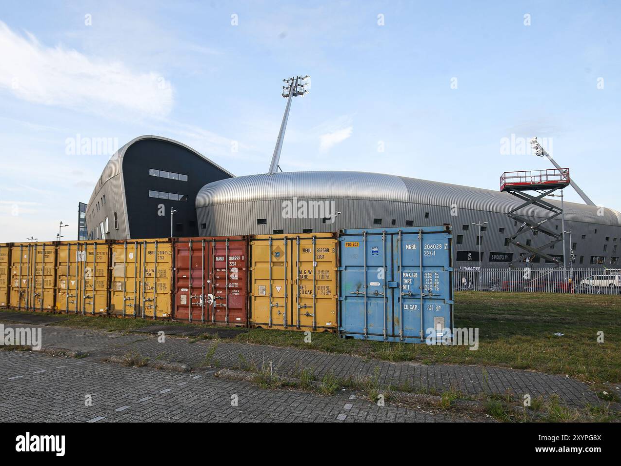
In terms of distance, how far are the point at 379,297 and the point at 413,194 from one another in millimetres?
41817

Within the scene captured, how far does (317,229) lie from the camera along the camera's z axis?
156 ft

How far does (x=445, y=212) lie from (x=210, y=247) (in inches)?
1797

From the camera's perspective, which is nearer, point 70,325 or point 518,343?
point 518,343

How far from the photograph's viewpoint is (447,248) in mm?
10209

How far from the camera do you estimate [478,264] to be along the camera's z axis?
5784 centimetres

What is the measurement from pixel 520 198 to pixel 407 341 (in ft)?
193

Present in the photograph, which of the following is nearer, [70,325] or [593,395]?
[593,395]

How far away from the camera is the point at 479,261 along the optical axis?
54.5 m

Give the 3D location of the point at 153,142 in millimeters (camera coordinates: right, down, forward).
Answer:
(-19320, -11130, 47760)

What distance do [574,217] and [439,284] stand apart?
7099 centimetres

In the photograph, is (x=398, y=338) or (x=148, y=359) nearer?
(x=148, y=359)

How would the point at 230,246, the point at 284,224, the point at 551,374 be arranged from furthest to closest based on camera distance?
the point at 284,224
the point at 230,246
the point at 551,374

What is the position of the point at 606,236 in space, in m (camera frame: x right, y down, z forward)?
(55.41, 0.63, 73.14)

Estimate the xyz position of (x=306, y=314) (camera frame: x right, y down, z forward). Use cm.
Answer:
(-12, 248, 1173)

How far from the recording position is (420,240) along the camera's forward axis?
10471 millimetres

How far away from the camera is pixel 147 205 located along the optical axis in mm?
46166

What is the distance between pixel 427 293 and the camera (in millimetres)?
10253

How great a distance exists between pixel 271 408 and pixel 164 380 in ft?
8.33

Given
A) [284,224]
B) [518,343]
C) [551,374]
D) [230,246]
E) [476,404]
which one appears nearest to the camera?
[476,404]

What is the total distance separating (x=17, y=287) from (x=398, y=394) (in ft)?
61.2

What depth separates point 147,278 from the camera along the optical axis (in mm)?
14410

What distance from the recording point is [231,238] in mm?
13156
